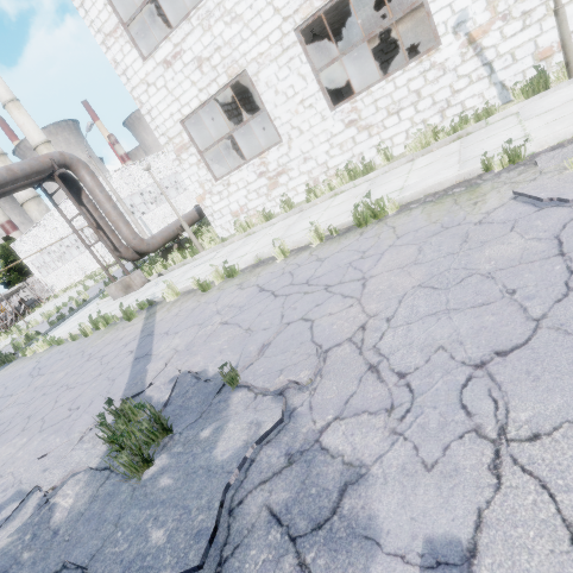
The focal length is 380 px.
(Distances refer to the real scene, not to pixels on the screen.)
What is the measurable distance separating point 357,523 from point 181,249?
49.6 feet

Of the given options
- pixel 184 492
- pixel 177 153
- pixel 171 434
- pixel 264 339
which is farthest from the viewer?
pixel 177 153

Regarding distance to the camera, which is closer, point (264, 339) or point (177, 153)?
point (264, 339)

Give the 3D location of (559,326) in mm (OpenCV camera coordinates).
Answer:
(1724, 260, 2450)

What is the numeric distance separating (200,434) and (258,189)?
33.1 ft

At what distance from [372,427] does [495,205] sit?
10.9 feet

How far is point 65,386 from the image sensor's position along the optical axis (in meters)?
7.31

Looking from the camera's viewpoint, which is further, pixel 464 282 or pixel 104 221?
pixel 104 221

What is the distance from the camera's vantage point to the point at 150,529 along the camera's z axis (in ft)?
8.38

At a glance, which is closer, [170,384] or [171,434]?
[171,434]

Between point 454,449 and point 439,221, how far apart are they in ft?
11.5

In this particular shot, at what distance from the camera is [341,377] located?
3.11 m

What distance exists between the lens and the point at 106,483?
11.5ft

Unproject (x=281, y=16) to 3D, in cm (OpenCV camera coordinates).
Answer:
(-15, -669, 977)

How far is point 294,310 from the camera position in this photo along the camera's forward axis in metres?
4.82

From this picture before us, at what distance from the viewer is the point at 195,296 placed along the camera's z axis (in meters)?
8.29

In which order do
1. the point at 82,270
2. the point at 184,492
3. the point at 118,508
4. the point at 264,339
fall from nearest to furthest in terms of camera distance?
the point at 184,492 → the point at 118,508 → the point at 264,339 → the point at 82,270

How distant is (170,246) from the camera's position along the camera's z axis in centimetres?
1660

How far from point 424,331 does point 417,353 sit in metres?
0.28

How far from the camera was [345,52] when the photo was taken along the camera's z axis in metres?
9.71

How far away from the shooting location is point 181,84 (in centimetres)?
1162

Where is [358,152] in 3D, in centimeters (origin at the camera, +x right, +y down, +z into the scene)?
(197, -366, 1075)

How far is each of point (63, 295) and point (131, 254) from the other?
3182 cm
